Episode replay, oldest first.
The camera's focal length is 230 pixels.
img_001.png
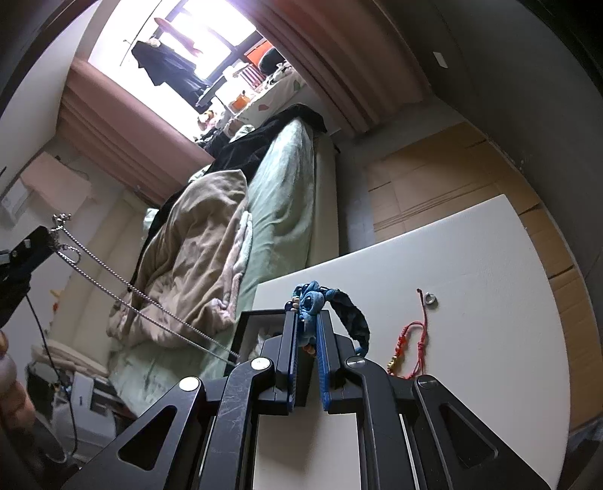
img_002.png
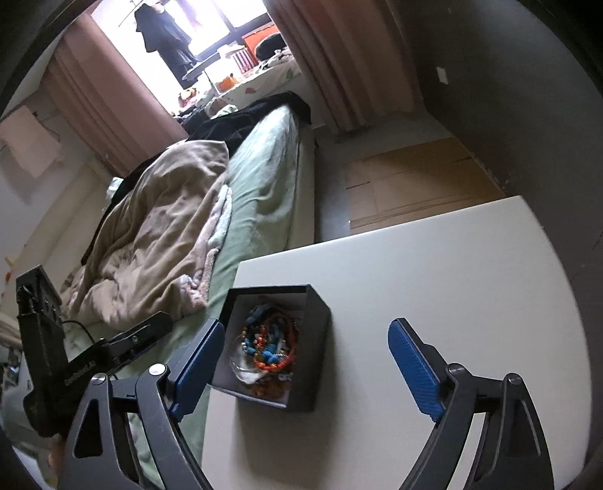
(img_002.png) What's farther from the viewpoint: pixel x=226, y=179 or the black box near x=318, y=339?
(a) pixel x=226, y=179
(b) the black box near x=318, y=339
(a)
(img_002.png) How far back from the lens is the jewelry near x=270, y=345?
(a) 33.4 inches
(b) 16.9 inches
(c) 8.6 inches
(c)
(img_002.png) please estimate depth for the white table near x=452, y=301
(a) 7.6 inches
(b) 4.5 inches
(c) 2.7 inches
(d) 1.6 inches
(a)
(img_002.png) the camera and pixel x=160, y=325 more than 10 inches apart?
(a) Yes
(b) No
(b)
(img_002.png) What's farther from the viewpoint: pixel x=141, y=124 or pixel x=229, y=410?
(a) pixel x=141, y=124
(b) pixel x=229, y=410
(a)
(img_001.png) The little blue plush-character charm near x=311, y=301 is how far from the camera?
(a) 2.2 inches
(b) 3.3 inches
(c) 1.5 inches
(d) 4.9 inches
(d)
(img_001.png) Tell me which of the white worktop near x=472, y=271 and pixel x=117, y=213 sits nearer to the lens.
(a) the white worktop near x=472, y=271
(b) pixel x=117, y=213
(a)
